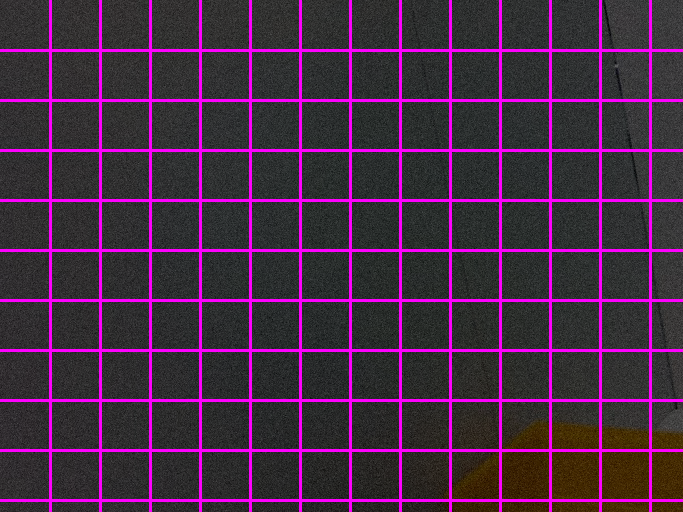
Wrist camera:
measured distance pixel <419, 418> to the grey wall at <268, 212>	18.9 cm
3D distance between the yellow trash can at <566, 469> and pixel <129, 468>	36.5 cm
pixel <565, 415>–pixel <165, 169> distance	45.2 cm
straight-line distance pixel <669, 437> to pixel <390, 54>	34.3 cm
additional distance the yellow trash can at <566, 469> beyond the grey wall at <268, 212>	14.9 cm
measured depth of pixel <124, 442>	30.6 cm
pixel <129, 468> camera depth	30.6 cm
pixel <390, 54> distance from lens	47.2 cm
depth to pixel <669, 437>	47.4 cm
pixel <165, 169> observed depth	33.4 cm
